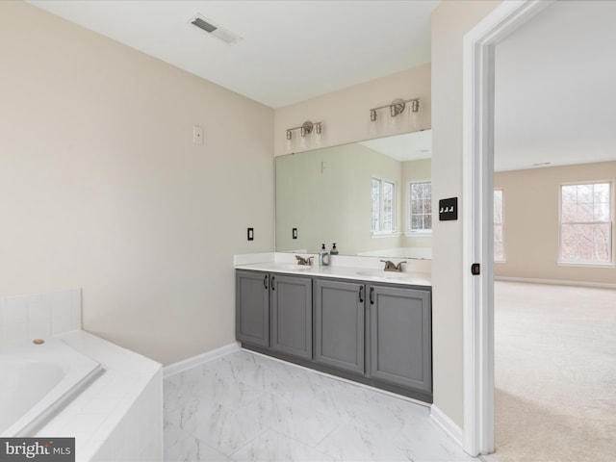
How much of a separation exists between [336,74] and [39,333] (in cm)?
276

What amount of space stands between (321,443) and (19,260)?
1.96m

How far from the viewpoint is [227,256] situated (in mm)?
3168

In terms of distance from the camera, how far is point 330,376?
104 inches

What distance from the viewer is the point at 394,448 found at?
179cm

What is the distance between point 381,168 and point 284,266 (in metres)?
1.27

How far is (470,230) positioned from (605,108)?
10.9 feet

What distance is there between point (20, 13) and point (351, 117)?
234 centimetres

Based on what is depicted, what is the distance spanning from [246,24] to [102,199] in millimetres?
1485

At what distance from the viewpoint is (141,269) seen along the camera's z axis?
98.7 inches

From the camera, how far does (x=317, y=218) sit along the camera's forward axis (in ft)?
11.0

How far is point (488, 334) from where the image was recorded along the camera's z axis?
1709 mm

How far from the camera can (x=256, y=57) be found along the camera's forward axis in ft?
8.39

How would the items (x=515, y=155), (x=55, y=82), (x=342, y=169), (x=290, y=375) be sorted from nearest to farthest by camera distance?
(x=55, y=82)
(x=290, y=375)
(x=342, y=169)
(x=515, y=155)

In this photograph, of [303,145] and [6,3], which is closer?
[6,3]

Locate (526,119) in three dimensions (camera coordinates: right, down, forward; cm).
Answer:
(259, -132, 403)

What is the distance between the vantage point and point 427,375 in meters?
2.13

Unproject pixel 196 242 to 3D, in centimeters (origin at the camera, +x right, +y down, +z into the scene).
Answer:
(-94, 9, 289)

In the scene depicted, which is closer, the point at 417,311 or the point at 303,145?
the point at 417,311

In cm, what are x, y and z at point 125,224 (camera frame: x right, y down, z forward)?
(-129, -4, 241)

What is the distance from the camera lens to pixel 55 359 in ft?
5.35

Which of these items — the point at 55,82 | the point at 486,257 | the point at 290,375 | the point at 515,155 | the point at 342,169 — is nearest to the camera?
the point at 486,257
